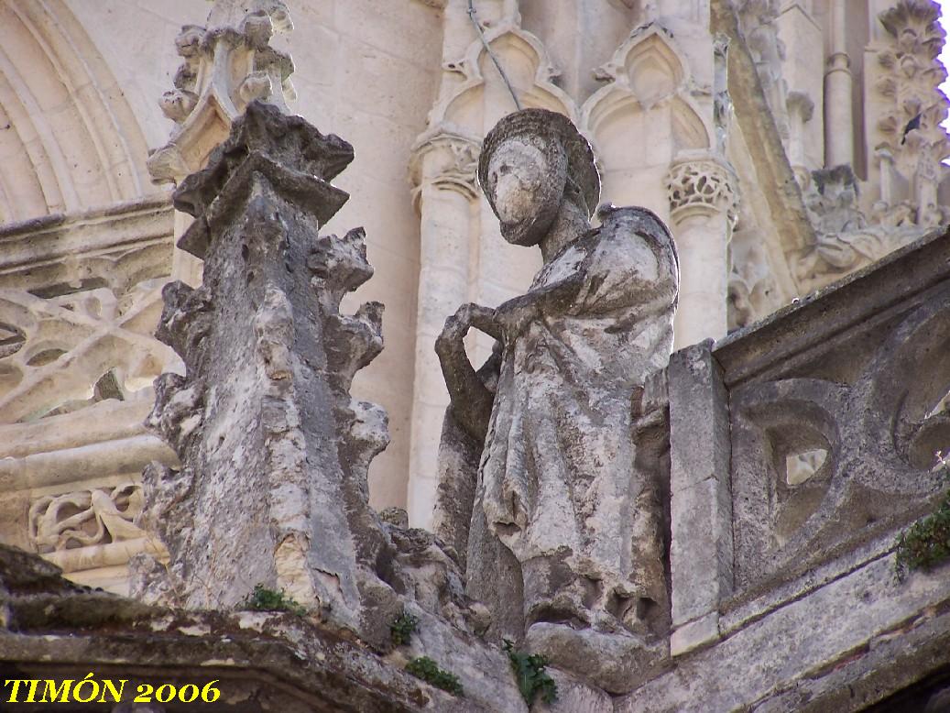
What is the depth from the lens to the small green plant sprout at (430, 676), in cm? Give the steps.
Opposite edges: (407, 662), (463, 693)
Real size across the view ≈ 17.6 cm
Size in the image = √((463 − 407)² + (693 − 662)²) = 64 px
Focal length ≈ 5180 px
Distance from the camera = focal length × real size ÷ size in the image = 5180 × 17.6 ÷ 64 = 1424.5 cm
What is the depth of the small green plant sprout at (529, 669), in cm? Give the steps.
Opposite edges: (506, 639), (532, 707)
Real size across the view ≈ 21.1 cm
Size in the image = √((532 − 506)² + (707 − 639)²) = 73 px
Distance from the camera = focal length × real size ÷ size in the image = 5180 × 21.1 ÷ 73 = 1497.2 cm
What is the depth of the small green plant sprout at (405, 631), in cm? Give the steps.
Opposite edges: (404, 611), (404, 646)
Real size across the view ≈ 9.6 cm
Size in the image = 646 − 611 = 35 px
Distance from the camera = focal length × real size ÷ size in the image = 5180 × 9.6 ÷ 35 = 1420.8 cm
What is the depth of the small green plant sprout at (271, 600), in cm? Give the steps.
Opposite edges: (244, 605), (306, 611)
Real size across the view ≈ 16.4 cm
Size in the image = √((306 − 244)² + (611 − 605)²) = 62 px
Distance from the camera = focal length × real size ÷ size in the image = 5180 × 16.4 ÷ 62 = 1370.2 cm
